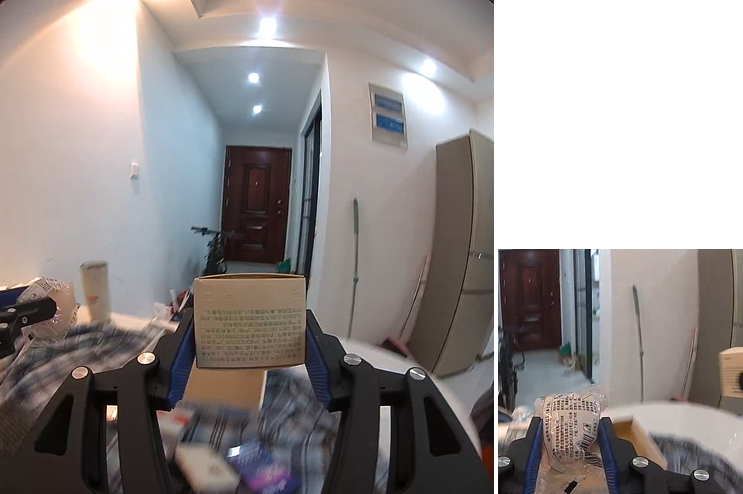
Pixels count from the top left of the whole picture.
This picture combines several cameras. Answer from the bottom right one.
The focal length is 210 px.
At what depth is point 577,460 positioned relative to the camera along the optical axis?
0.105 m

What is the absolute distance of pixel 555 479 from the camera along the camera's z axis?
0.107 meters

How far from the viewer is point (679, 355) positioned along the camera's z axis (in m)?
1.966

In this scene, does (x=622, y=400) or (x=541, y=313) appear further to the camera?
(x=541, y=313)

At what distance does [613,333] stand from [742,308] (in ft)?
3.822

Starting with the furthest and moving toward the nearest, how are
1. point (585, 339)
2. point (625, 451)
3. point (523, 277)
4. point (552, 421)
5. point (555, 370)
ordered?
point (523, 277)
point (555, 370)
point (585, 339)
point (552, 421)
point (625, 451)

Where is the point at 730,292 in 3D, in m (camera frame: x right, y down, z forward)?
(0.980, -0.649, 1.501)

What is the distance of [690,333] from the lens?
195.4 centimetres

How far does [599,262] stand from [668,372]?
118.9 centimetres

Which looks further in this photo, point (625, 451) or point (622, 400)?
point (622, 400)

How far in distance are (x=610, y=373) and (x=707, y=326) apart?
104.8 cm

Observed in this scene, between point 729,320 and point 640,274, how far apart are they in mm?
851

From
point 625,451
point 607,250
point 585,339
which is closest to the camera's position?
point 625,451

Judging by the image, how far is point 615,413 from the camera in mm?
640

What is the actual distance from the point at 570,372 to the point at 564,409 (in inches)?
115.44

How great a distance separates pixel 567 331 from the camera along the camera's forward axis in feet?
12.125

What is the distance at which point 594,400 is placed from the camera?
0.394 ft

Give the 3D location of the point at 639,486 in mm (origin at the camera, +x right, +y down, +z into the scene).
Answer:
(9, 42, 68)

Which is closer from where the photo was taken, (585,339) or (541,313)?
(585,339)

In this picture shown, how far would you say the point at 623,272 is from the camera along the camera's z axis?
4.942 feet

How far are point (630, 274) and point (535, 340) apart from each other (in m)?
2.988

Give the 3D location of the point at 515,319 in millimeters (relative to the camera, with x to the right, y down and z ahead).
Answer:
(-2030, -1046, 3612)

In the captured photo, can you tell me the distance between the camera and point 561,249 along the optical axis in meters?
3.436
